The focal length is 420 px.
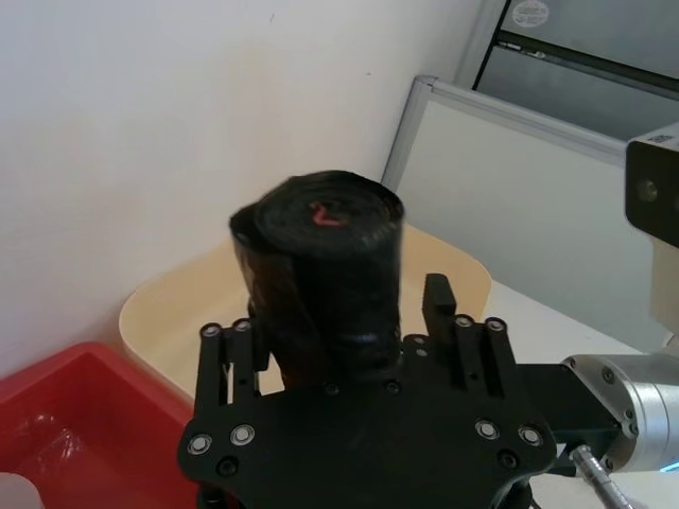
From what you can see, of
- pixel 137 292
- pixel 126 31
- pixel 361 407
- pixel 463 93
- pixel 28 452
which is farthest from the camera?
pixel 463 93

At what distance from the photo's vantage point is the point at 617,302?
0.61 metres

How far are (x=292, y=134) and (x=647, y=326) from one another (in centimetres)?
58.2

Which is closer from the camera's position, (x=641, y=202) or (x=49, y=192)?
(x=641, y=202)

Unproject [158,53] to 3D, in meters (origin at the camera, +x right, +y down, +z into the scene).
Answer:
(-0.115, -0.129, 0.264)

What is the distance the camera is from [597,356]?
206 millimetres

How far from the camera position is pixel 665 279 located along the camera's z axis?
181 mm

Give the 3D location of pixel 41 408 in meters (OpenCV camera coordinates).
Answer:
(-0.195, 0.101, 0.272)

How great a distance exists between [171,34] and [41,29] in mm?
80

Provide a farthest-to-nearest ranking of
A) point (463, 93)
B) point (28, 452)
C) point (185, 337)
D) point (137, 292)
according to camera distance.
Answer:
point (463, 93)
point (185, 337)
point (137, 292)
point (28, 452)

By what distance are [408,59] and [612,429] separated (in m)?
0.55

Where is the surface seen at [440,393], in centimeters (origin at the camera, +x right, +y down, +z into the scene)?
(3.0, 4.0, 12.1)

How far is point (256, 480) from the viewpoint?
4.03 inches

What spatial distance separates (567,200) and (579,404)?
0.48 m

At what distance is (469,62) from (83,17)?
766mm

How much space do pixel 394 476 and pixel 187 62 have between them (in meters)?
0.29

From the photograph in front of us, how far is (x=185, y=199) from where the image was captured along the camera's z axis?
1.144 ft

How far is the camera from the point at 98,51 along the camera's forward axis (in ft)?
0.76

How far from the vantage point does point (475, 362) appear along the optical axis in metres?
0.14

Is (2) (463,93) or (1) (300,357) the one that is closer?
(1) (300,357)

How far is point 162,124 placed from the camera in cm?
29.3

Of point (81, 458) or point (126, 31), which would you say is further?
point (81, 458)

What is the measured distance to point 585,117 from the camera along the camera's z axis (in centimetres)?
78.2
